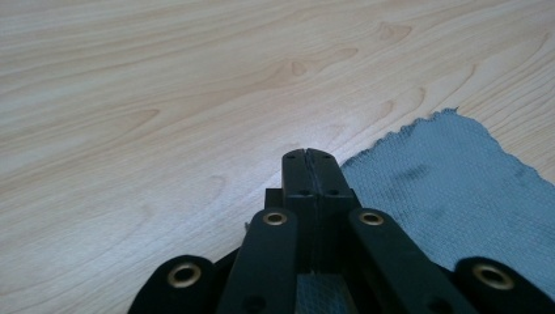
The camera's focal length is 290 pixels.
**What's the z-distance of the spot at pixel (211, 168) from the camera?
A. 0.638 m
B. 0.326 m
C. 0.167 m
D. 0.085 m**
C

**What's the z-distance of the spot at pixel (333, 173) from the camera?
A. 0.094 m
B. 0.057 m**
A

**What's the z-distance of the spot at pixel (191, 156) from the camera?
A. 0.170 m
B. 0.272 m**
A

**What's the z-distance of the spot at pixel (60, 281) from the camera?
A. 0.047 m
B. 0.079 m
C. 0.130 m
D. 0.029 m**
C

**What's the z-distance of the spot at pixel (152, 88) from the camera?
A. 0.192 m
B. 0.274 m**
A

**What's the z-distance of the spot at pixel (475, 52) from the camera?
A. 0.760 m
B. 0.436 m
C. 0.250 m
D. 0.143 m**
C

